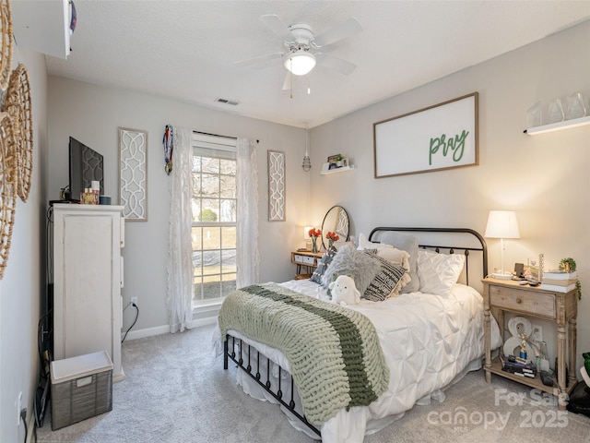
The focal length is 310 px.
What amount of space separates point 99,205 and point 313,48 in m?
2.13

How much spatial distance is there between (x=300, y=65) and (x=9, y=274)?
80.9 inches

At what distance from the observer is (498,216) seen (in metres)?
2.49

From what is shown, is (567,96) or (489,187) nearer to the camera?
(567,96)

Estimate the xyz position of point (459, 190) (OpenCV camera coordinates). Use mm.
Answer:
(1594, -299, 3008)

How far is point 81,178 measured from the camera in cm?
270

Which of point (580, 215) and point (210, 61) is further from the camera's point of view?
point (210, 61)

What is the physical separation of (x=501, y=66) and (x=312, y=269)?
311cm

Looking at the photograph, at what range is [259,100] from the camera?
3662 millimetres

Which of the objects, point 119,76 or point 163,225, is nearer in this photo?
point 119,76

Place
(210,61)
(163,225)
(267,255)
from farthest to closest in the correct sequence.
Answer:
(267,255) > (163,225) > (210,61)

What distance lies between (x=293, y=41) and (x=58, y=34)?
1.58m

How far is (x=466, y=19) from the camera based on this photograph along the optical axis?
220 centimetres

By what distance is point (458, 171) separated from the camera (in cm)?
302

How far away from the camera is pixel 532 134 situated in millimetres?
2498

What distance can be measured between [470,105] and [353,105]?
4.53ft

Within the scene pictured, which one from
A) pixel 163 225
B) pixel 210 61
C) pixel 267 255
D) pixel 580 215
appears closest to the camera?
pixel 580 215

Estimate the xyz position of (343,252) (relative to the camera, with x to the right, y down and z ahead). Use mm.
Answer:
(439, 280, 2818)

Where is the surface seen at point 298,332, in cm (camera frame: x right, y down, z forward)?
(2, 64, 180)

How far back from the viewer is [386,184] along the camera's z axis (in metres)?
3.69

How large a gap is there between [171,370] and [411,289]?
7.27 feet

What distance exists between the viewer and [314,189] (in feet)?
15.8

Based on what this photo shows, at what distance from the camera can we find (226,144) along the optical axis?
4.08 m
